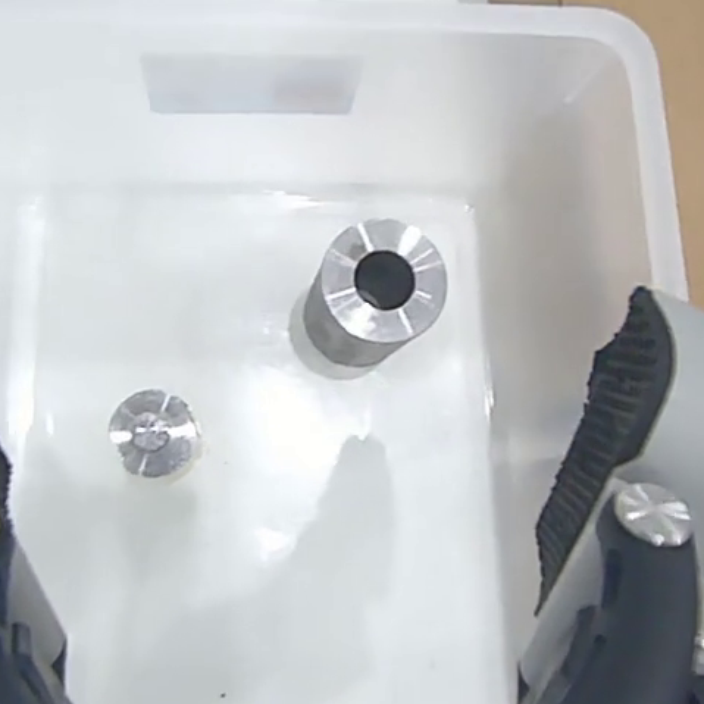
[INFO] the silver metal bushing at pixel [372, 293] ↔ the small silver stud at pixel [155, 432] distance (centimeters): 7
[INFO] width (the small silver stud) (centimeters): 2
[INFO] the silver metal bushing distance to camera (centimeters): 21
